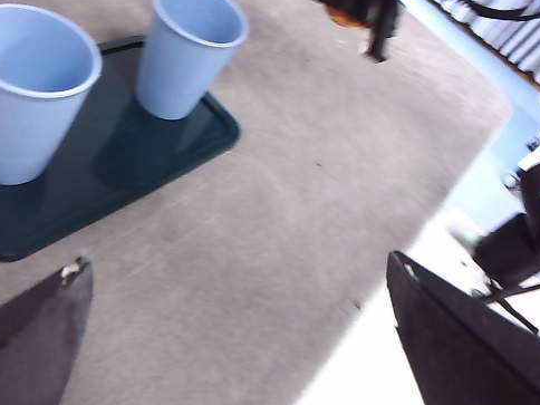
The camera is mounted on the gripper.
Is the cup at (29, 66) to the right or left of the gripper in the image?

Left.

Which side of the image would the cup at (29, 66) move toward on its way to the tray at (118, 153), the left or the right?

Right.

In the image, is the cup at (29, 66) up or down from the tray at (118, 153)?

Up.

